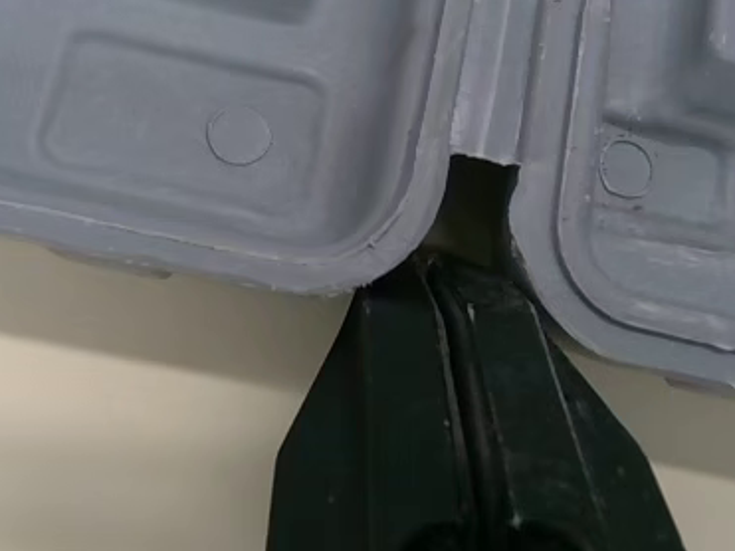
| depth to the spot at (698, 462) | 4.1 inches |
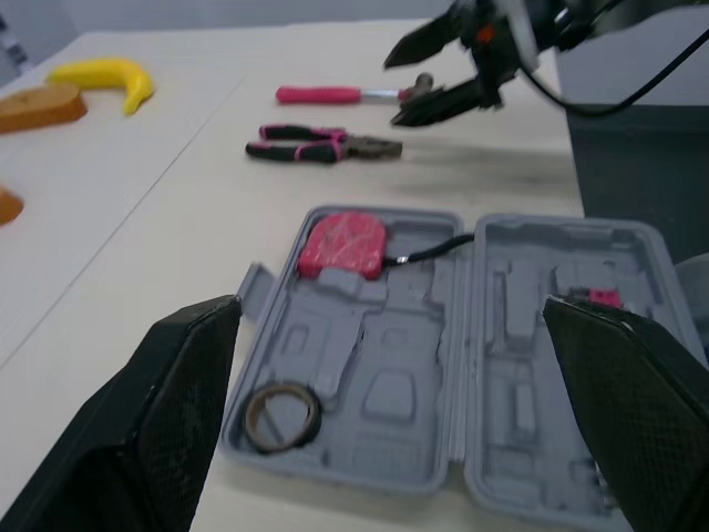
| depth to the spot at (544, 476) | 8.2 inches |
